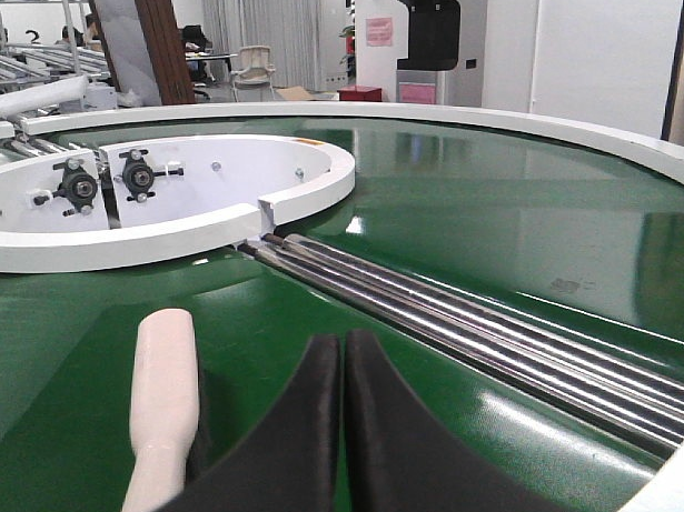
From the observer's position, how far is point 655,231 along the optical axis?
66.7cm

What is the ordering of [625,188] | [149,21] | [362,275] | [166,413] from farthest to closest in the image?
[149,21], [625,188], [362,275], [166,413]

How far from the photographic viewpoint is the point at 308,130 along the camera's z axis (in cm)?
142.1

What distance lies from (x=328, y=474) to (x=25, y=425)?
38.7 centimetres

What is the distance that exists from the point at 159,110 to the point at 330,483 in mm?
1698

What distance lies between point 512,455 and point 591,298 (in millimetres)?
238

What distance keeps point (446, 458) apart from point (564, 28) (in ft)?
11.915

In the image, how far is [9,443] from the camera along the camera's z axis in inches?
14.43

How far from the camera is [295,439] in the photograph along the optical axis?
79 millimetres

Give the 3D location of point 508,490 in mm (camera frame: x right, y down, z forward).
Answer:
(19, 26, 64)

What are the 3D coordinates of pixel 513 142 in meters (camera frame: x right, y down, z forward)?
(0.369, -0.245, 1.186)

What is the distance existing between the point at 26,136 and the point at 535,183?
1.249 meters

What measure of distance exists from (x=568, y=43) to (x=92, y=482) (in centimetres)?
349.9

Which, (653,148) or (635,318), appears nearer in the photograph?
(635,318)

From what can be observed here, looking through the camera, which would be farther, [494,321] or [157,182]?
[157,182]

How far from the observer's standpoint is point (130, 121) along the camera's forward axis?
1572mm

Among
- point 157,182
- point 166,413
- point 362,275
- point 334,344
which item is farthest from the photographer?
point 157,182

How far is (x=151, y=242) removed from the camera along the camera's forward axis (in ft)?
2.005

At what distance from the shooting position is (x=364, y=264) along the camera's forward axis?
2.021 ft

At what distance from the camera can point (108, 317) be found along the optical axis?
20.43 inches

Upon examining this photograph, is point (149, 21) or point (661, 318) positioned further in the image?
point (149, 21)

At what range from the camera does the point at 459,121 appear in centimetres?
140.8

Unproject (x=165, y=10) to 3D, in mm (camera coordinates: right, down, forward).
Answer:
(-617, -860, 1905)
